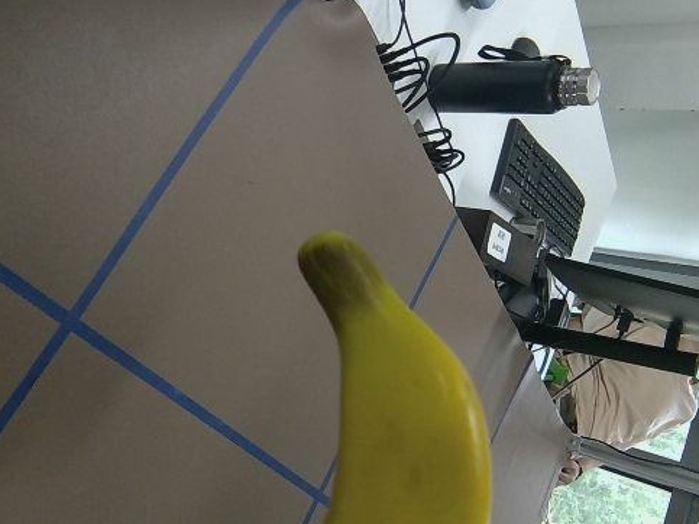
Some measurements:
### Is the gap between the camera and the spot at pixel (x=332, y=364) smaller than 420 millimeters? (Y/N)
N

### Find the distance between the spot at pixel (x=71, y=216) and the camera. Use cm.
45.4 centimeters

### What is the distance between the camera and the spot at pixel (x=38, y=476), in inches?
18.4 inches

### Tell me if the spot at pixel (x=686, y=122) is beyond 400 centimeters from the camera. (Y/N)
N

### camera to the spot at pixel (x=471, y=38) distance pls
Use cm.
105.5 centimeters

